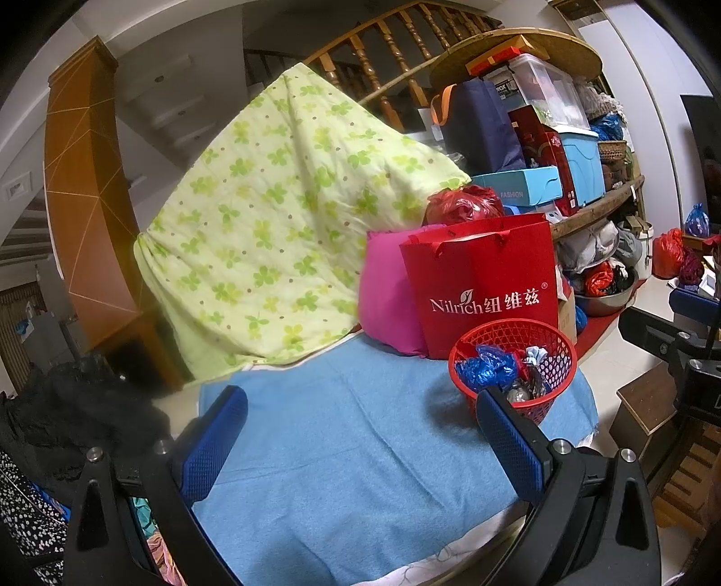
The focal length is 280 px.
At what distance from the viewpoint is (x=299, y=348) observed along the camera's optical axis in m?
1.111

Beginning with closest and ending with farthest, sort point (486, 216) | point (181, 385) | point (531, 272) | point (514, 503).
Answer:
point (514, 503), point (531, 272), point (486, 216), point (181, 385)

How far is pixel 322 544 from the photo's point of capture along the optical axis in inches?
13.10

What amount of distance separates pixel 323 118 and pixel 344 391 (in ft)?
3.708

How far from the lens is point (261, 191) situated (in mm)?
1149

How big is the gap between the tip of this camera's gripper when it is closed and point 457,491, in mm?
381

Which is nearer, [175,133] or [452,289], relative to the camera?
[452,289]

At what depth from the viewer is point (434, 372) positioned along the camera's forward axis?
68.1 cm

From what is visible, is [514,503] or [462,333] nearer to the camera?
[514,503]

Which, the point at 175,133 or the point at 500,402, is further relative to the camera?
the point at 175,133

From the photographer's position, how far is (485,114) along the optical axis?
2.172 feet

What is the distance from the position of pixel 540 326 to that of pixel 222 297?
1184mm

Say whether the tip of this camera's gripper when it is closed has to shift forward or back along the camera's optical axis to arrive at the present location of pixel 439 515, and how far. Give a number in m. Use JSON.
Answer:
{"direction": "forward", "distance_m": 0.200}

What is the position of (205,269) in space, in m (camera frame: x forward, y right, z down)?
(1.108, -0.695, -0.182)

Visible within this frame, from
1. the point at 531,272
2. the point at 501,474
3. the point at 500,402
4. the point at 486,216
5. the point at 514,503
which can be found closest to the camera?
the point at 500,402

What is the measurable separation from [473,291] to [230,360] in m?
1.085

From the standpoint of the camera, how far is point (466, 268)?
520mm

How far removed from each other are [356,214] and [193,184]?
0.823m

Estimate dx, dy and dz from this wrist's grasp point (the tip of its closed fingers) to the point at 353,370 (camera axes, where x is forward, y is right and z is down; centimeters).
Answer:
(70.5, -2.0, 15.2)

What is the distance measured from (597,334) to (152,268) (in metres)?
2.186

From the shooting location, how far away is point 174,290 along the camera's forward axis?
103.5 centimetres

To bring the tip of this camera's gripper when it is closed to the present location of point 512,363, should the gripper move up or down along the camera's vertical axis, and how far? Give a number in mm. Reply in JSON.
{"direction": "down", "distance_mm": 51}

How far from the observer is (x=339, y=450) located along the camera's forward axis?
0.547m

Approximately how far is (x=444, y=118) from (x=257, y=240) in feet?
3.044

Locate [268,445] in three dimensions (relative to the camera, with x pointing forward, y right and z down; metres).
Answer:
(0.629, -0.234, 0.350)

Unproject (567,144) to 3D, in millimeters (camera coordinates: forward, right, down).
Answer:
(684, 788, -629)

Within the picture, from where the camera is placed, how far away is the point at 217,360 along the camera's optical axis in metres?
1.183
